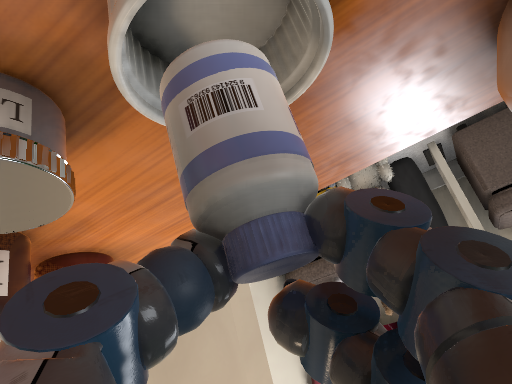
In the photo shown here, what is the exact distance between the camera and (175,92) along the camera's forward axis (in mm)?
106

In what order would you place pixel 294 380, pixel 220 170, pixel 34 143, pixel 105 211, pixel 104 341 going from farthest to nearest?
1. pixel 294 380
2. pixel 105 211
3. pixel 34 143
4. pixel 220 170
5. pixel 104 341

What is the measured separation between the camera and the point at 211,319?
54.43 inches

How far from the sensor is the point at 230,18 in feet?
0.561

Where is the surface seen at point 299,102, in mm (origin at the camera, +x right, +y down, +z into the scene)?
(31, -64, 255)

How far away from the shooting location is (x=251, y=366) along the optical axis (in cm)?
124.6

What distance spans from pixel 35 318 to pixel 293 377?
141.1 cm

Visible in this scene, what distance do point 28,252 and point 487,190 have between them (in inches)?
54.37

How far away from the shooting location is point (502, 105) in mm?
1319

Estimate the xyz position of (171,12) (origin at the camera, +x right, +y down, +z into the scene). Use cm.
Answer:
(-3.8, -8.1, 16.1)

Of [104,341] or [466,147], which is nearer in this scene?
[104,341]

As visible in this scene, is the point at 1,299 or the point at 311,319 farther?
the point at 1,299

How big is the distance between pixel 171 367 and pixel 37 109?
1474 mm

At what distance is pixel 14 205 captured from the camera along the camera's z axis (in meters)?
0.184

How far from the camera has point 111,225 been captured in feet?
1.163

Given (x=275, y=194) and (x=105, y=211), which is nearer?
(x=275, y=194)

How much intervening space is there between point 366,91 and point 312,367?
0.215m

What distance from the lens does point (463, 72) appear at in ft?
0.899

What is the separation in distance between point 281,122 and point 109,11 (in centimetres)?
9.1

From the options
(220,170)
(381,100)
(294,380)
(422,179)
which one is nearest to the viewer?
(220,170)

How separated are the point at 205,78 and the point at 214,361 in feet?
4.606

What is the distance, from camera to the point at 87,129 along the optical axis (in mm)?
225

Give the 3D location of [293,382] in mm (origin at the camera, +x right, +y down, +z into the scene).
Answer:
(136, 691, 1292)
